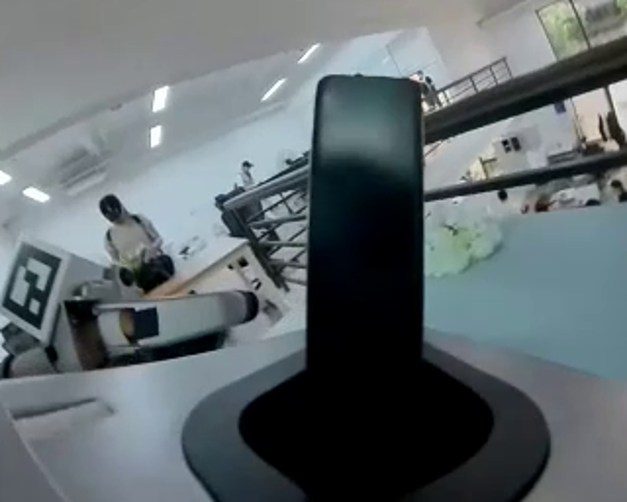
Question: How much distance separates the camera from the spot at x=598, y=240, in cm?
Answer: 33.4

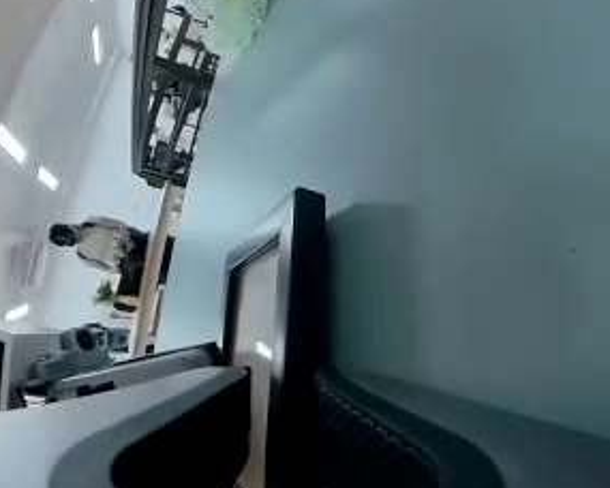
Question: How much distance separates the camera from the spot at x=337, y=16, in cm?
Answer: 17.4

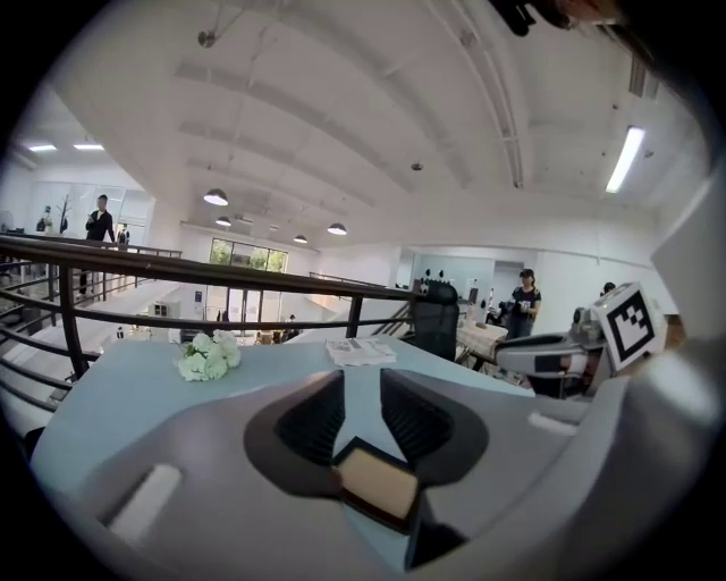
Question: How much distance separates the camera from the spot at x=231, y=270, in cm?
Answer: 53.6

